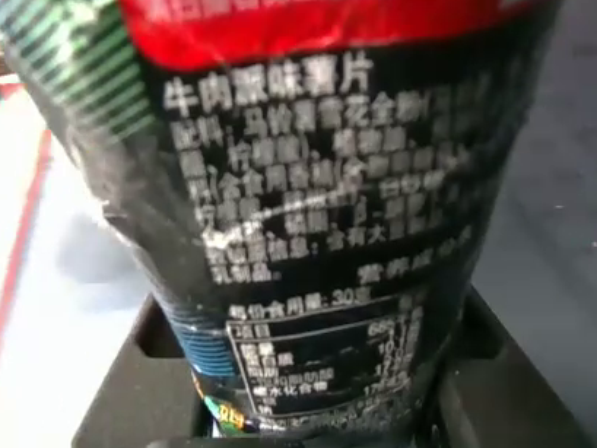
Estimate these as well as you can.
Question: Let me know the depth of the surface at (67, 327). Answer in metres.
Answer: about 0.248 metres

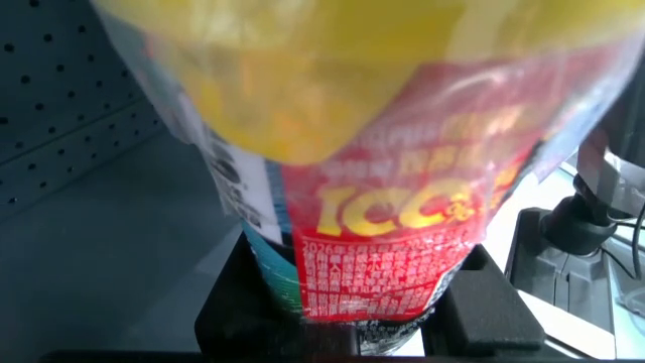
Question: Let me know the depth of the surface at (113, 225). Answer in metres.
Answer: about 0.284 metres

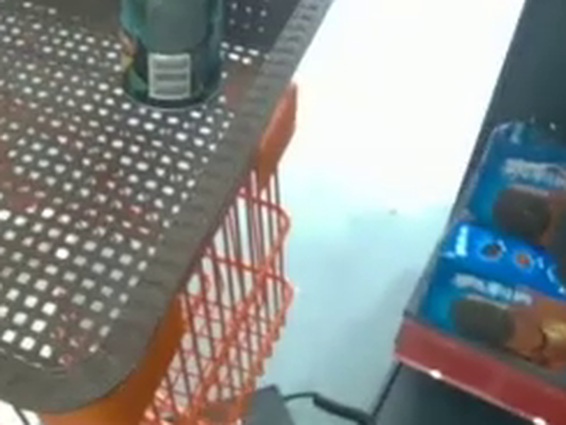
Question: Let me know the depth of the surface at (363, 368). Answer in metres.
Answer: about 1.191 metres

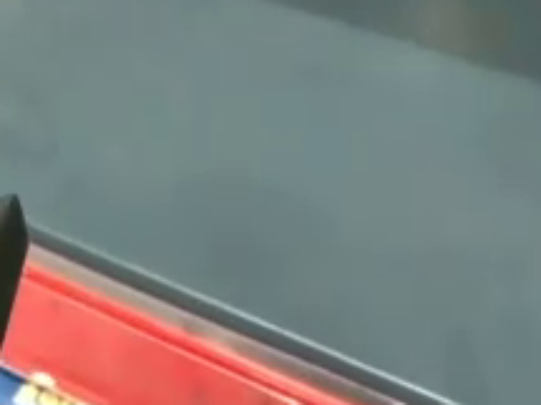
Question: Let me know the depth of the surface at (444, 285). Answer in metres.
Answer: about 0.253 metres

